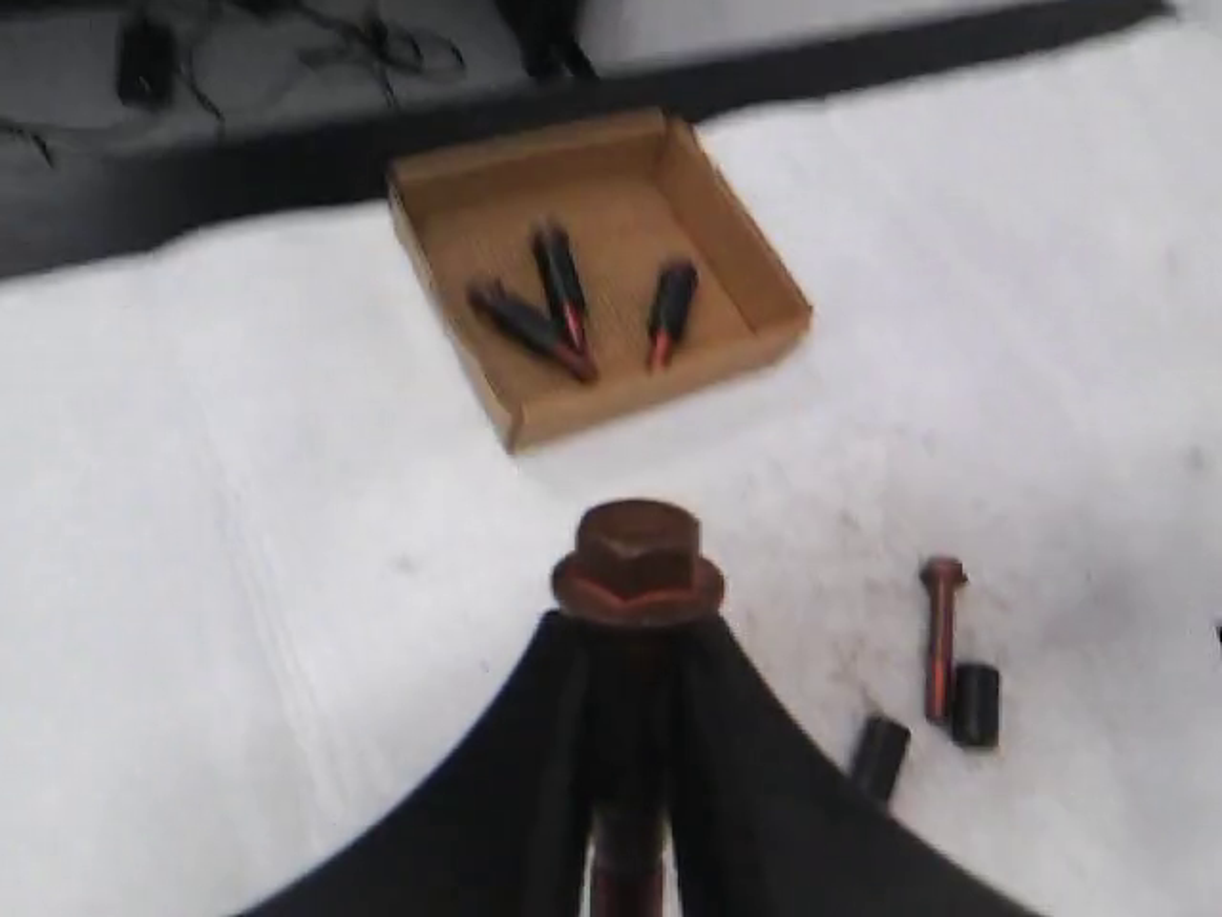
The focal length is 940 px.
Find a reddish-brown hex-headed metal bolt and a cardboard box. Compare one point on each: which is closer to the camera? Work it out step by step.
Reddish-brown hex-headed metal bolt: pixel (944, 574), depth ≈ 42.4 cm
Cardboard box: pixel (631, 182), depth ≈ 53.9 cm
Compare the depths: 42.4 < 53.9
Closer: reddish-brown hex-headed metal bolt
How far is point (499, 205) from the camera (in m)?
0.510
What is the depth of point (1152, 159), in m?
0.650
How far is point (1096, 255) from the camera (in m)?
0.586
